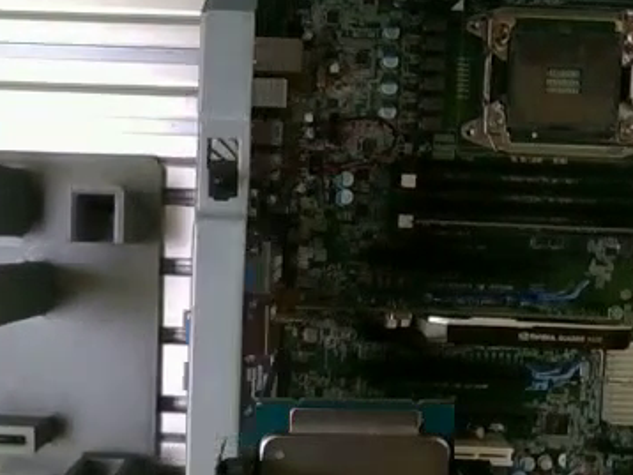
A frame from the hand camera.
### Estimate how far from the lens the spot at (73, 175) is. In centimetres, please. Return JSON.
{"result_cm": 39.0}

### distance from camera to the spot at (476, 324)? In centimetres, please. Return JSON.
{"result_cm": 30.3}

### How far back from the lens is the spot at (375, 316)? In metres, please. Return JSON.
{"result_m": 0.318}

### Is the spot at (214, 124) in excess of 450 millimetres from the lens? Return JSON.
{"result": false}

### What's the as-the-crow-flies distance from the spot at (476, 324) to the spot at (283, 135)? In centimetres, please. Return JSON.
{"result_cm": 13.9}

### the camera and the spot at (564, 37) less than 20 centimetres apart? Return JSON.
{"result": false}

